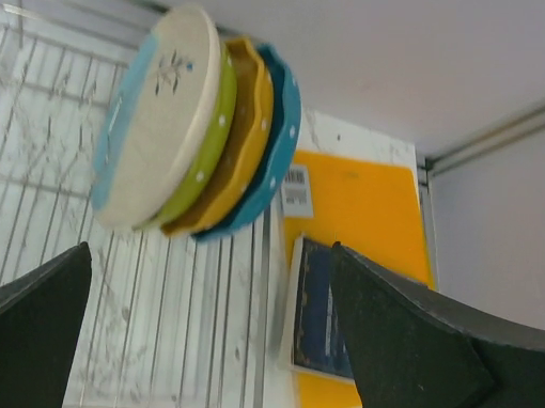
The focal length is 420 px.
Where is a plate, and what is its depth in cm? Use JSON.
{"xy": [158, 116], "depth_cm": 33.8}
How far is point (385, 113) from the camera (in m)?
0.599
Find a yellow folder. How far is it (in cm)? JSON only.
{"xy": [364, 204], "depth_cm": 57.7}
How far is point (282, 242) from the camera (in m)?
0.520
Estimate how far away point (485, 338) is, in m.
0.069
